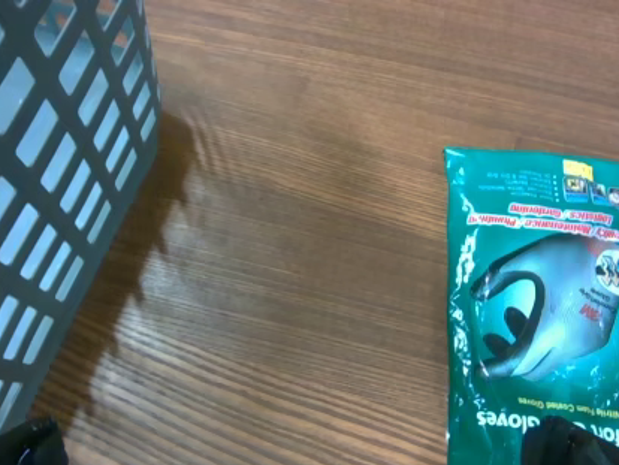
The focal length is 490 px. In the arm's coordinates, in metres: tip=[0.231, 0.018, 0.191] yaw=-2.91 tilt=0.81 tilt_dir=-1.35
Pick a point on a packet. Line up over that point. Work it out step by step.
Packet: at (547, 308)
Going straight down, the gripper lands at: (294, 447)
Error right in the picture ~ 0.158 m
Error up in the picture ~ 0.082 m
Picture right, in the arm's axes = (cos(yaw), sin(yaw)) = (cos(-2.91), sin(-2.91)) = (-0.973, -0.230)
Picture up, in the arm's axes = (-sin(yaw), cos(yaw)) = (0.230, -0.973)
Move = error right * picture right + error up * picture up = 0.158 * (-0.973, -0.230) + 0.082 * (0.230, -0.973) = (-0.135, -0.116) m
Goal = tip + move = (0.231, 0.018) + (-0.135, -0.116) = (0.096, -0.098) m
Distance to move = sqrt((-0.135)**2 + (-0.116)**2) = 0.178 m
Lined up before moving (within 0.02 m)? 0.178 >= 0.02, so no
